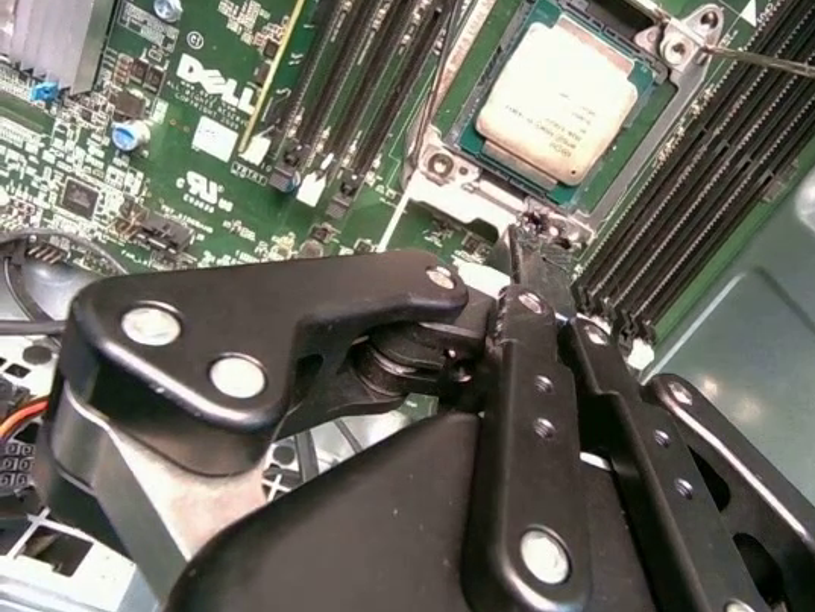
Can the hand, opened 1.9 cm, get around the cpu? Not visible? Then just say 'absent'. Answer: no
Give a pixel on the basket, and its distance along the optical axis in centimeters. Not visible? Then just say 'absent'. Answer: absent
